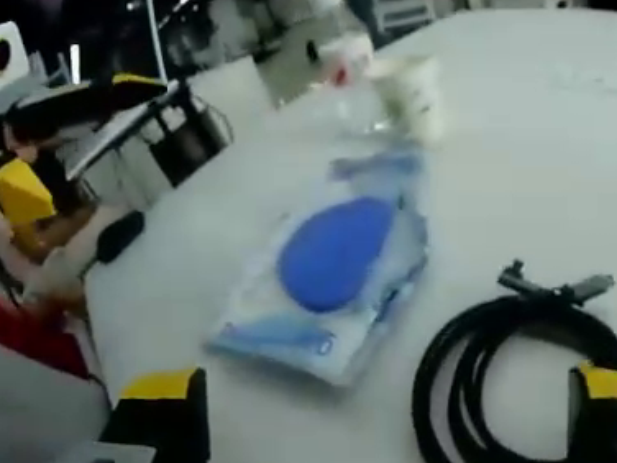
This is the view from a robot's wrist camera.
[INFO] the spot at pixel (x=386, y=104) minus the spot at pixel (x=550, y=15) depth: -25 centimeters
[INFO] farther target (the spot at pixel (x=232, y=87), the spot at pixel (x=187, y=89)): the spot at pixel (x=232, y=87)
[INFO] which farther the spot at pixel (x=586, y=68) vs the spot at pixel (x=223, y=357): the spot at pixel (x=586, y=68)
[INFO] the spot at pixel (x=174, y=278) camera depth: 34 centimeters
